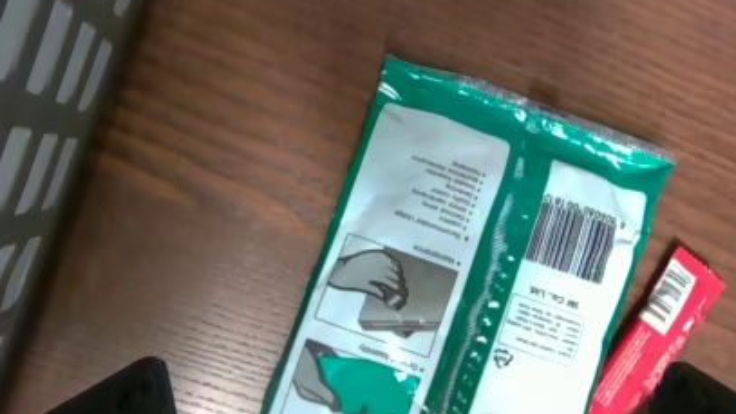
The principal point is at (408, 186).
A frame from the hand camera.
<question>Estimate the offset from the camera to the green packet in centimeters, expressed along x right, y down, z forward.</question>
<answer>0.8, 9.1, 24.8</answer>
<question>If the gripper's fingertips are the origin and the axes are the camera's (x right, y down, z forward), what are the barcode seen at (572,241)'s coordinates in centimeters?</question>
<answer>7.3, -0.9, 16.4</answer>
